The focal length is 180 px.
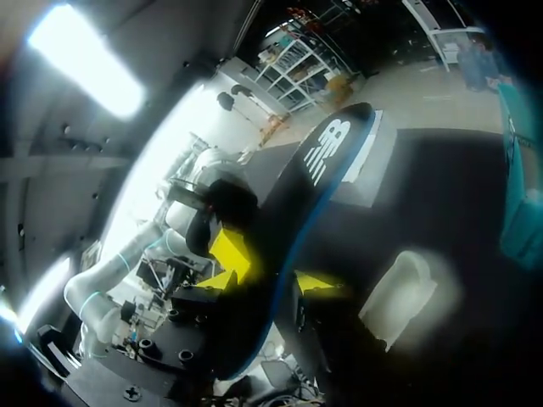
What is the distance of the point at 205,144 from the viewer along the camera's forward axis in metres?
1.507

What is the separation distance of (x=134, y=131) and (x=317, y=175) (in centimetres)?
519.5

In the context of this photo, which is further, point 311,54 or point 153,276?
point 153,276

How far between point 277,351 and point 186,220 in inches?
16.14

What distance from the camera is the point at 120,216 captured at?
363.2 centimetres

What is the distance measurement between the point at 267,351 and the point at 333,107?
3.273 metres

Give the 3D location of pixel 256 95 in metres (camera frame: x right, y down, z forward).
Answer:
(-0.262, -3.108, 4.381)

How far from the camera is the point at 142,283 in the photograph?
4.140m

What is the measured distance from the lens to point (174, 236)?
49.3cm

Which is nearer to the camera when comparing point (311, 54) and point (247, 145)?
point (311, 54)

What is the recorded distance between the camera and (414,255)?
0.166 metres

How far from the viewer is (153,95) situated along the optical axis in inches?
132.22

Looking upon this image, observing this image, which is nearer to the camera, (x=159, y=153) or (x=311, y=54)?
(x=311, y=54)

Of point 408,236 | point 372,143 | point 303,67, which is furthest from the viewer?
point 303,67

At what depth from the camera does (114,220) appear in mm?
3554

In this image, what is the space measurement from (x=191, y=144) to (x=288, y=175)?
5.183ft

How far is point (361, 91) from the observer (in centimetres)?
234.8

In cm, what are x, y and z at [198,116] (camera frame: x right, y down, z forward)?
(-177.8, -233.2, 405.7)

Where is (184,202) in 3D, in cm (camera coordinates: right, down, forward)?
(-8.5, -0.3, 17.5)

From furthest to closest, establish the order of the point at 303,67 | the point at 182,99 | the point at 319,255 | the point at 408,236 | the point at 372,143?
1. the point at 182,99
2. the point at 303,67
3. the point at 319,255
4. the point at 372,143
5. the point at 408,236

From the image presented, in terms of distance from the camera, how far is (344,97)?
8.378 ft

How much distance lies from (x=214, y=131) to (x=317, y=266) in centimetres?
461.9

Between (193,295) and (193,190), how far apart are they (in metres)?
0.128
